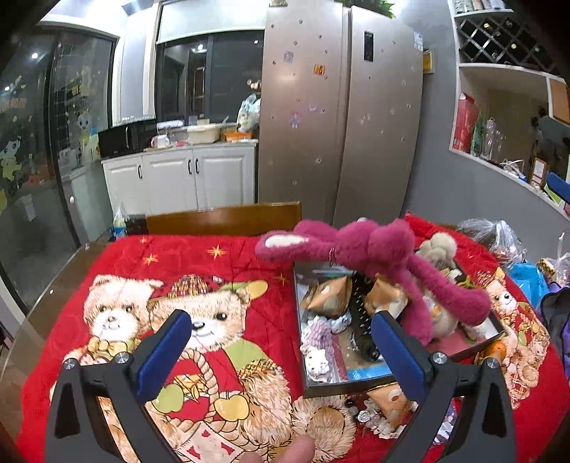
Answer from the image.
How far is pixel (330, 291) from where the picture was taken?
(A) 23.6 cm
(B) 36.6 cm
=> (A) 23.6 cm
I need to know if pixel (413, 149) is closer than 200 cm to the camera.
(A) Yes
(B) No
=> (A) Yes
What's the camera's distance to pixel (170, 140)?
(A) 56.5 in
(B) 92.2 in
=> (A) 56.5 in
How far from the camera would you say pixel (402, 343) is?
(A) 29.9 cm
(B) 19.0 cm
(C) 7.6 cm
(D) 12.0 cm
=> (C) 7.6 cm
